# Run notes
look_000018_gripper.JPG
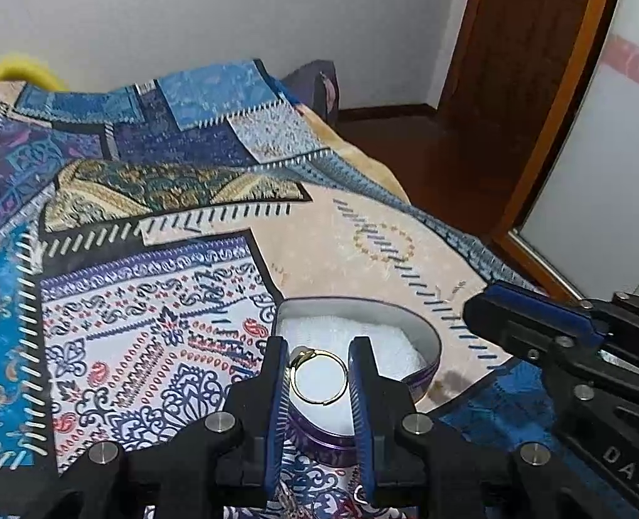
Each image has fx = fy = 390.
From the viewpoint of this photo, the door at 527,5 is 51.7 inches away.
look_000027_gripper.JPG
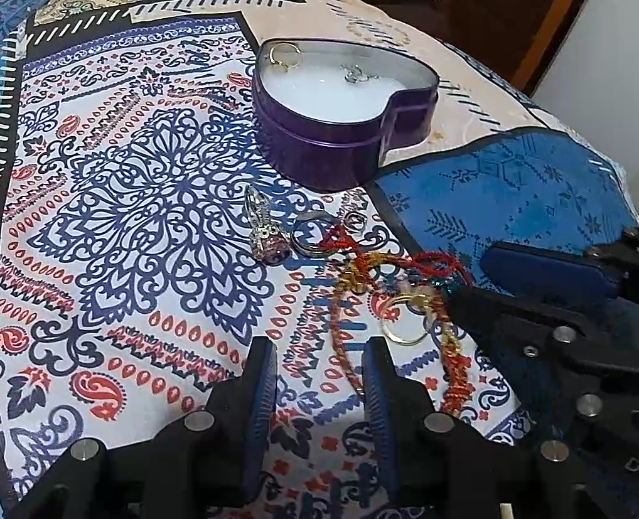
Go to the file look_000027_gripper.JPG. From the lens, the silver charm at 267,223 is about 6.2 inches away.
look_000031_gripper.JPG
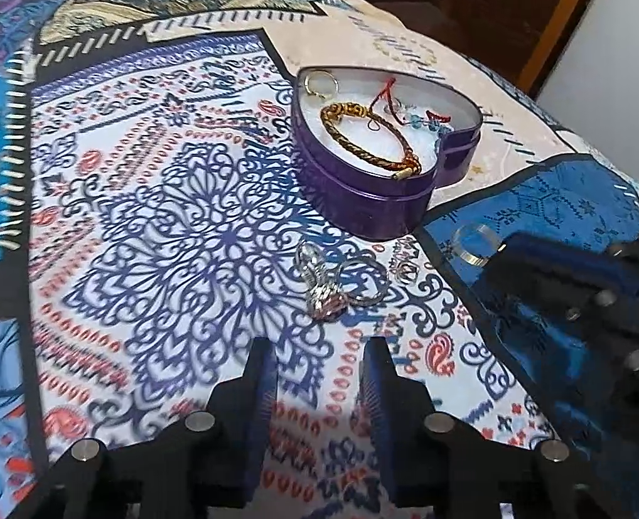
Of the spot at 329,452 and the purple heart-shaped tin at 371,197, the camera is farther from the purple heart-shaped tin at 371,197.
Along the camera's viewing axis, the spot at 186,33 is 8.8 inches out.
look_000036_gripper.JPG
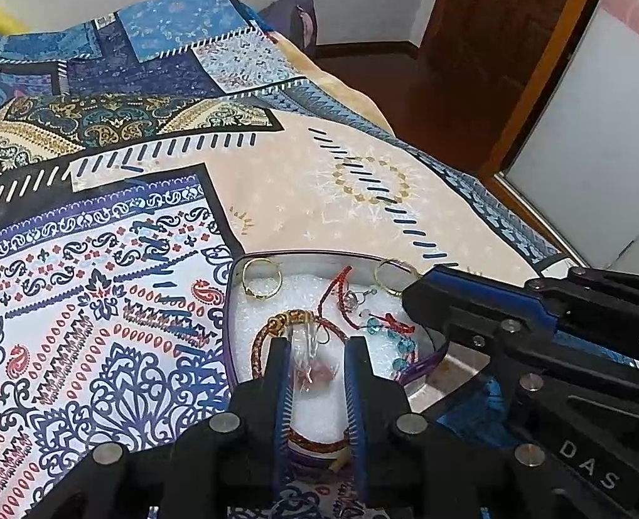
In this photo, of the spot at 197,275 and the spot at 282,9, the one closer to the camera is the spot at 197,275.
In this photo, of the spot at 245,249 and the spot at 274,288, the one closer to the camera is the spot at 274,288.
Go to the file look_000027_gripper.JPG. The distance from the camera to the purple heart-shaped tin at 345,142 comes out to 5.9 inches.
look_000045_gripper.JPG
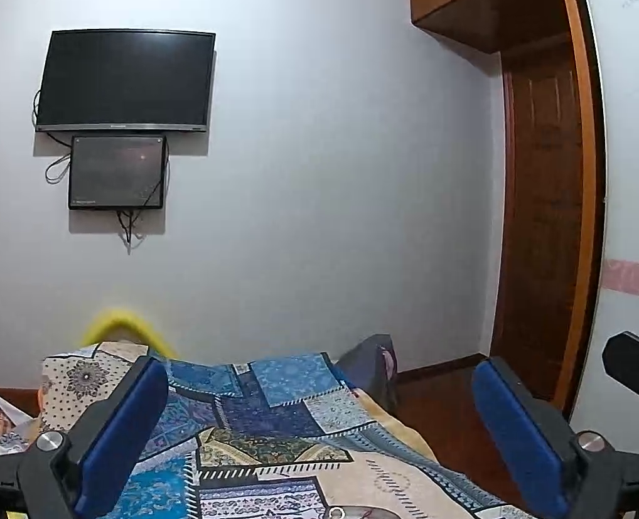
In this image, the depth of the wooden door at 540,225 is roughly 73.8 inches.
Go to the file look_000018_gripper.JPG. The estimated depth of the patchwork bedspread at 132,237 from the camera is 10.5 inches.
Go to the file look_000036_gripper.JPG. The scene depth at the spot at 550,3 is 45.0 inches.
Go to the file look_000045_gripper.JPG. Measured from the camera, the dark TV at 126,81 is 49.6 inches away.
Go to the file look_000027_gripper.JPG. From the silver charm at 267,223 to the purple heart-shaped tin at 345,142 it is 1.8 inches.
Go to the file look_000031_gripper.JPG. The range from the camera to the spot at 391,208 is 6.0 inches.
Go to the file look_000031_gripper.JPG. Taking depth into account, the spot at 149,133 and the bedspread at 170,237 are 2.8 inches apart.
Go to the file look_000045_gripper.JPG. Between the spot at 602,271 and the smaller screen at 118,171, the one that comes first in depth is the spot at 602,271.
